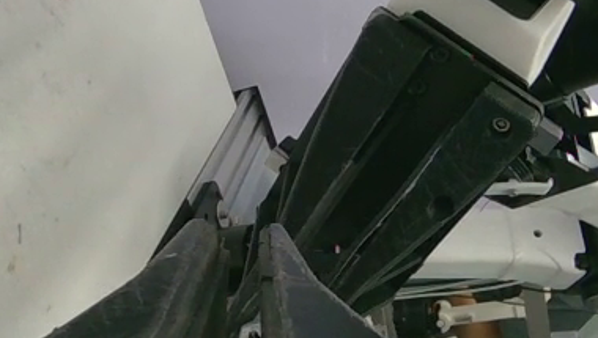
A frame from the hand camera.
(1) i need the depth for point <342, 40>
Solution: It's 809 mm away.
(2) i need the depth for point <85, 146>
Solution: It's 492 mm away.
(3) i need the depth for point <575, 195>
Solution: It's 416 mm away.
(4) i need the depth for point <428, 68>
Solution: It's 242 mm away.
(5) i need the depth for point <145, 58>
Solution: It's 604 mm away.
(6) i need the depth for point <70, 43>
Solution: It's 495 mm away.
